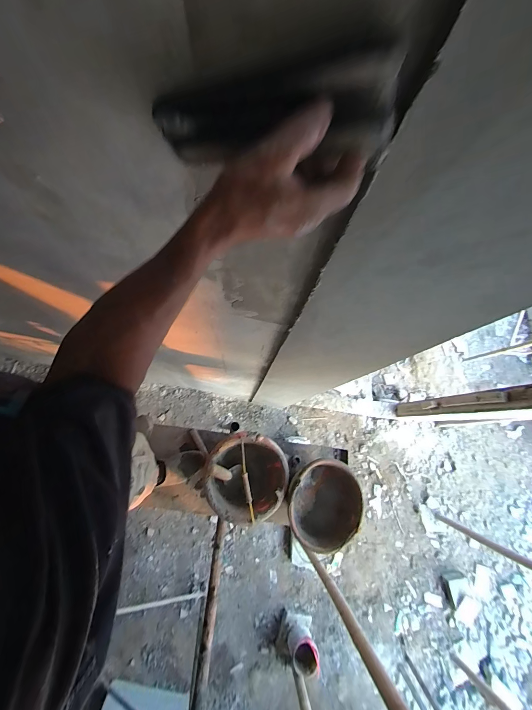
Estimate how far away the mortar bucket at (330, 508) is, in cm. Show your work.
Opposite edges: (325, 459), (325, 556)
True size ≈ 36.5 cm
Size in the image = 556 - 459 = 97 px
Focal length ≈ 290 px
Distance from the camera = focal length × true size / size in the image = 290 × 36.5 / 97 = 109.1 cm
